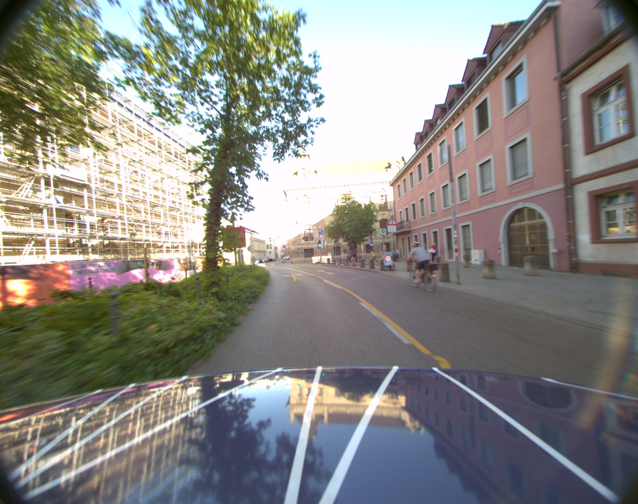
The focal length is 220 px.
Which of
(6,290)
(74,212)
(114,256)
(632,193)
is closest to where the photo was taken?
(632,193)

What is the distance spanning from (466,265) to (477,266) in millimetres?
1918

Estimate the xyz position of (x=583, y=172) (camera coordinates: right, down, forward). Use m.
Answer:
(9.98, -3.09, 8.49)

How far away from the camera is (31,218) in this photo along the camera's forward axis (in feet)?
51.9

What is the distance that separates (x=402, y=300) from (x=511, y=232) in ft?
31.6

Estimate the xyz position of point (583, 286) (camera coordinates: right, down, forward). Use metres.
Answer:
(8.69, 1.05, 7.40)

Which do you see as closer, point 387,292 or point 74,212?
point 387,292

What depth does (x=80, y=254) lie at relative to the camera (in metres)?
18.6

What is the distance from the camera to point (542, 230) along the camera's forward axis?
34.5ft

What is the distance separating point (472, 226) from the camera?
15.3m

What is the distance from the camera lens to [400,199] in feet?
99.8

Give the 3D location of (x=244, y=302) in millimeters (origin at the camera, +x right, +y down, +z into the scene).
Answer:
(-2402, 1504, 7082)

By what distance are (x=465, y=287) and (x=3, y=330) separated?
1234 centimetres

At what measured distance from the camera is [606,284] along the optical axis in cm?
734

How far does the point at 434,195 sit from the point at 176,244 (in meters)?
31.6

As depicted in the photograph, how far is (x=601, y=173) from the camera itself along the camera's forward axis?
7967mm

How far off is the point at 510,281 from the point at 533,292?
207cm

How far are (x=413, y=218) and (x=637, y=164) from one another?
19.3 metres

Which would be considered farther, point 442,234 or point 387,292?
point 442,234

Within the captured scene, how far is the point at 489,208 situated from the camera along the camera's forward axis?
13565mm

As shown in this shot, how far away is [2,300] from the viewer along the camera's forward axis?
30.4 feet

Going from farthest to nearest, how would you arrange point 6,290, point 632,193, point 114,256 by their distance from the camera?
point 114,256 > point 6,290 > point 632,193

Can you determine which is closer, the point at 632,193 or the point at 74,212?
the point at 632,193
